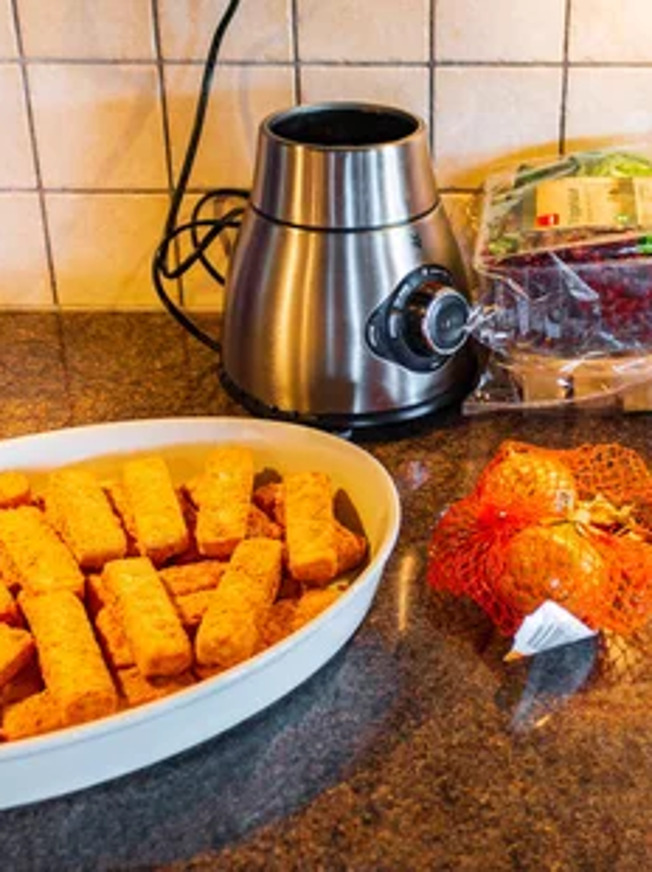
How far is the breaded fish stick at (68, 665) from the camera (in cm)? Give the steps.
Endpoints: (43, 591), (93, 720)
Real size: about 7.2 cm
Size in the image = sqrt((93 - 43)^2 + (720 - 591)^2) = 138 px
Focal length: about 1290 px
Distance = focal length * real size / size in the image = 1290 * 7.2 / 138 = 67.3 cm
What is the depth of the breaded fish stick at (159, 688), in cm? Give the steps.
Endpoints: (120, 695), (192, 676)
Real size: about 3.9 cm
Size in the image = sqrt((192 - 120)^2 + (695 - 676)^2) = 74 px
Distance = focal length * real size / size in the image = 1290 * 3.9 / 74 = 68.0 cm
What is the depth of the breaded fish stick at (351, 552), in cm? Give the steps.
Endpoints: (342, 524), (347, 572)
Real size: about 3.0 cm
Size in the image = sqrt((347 - 342)^2 + (572 - 524)^2) = 48 px
Distance = focal length * real size / size in the image = 1290 * 3.0 / 48 = 80.6 cm
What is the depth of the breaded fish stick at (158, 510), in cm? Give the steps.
Endpoints: (138, 457), (166, 561)
Real size: about 6.6 cm
Size in the image = sqrt((166 - 138)^2 + (561 - 457)^2) = 108 px
Distance = focal length * real size / size in the image = 1290 * 6.6 / 108 = 78.8 cm
